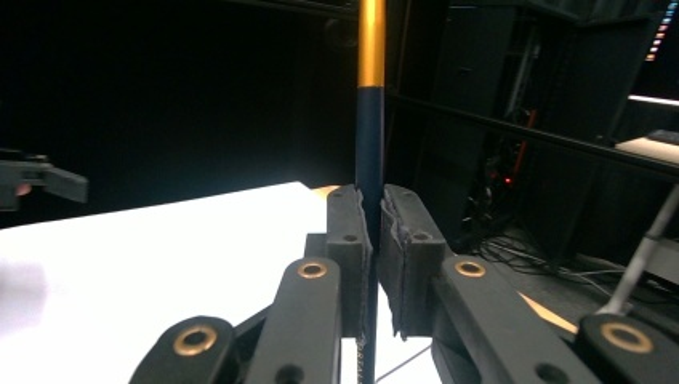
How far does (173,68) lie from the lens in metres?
1.045

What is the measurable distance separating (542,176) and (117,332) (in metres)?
1.880

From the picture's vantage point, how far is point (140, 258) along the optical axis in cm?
41.9

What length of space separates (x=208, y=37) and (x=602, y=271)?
1941 millimetres

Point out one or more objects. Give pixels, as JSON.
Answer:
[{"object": "dark handle", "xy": [369, 172]}]

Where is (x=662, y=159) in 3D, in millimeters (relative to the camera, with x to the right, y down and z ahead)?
(823, -83, 881)

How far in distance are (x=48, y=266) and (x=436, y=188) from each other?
1510 millimetres

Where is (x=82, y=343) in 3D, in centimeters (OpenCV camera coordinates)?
(-22.4, 13.3, 30.2)

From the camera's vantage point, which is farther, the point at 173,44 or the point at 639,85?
the point at 639,85

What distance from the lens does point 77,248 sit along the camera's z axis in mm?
420

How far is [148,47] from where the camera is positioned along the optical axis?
988 millimetres

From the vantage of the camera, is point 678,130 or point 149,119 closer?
point 149,119

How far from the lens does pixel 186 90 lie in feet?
3.574

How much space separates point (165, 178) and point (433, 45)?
1.168 meters

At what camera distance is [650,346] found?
49 mm

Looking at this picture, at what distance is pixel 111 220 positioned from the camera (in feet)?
1.593

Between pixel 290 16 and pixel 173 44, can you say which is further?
pixel 290 16

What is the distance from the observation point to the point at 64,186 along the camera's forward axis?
33.2cm
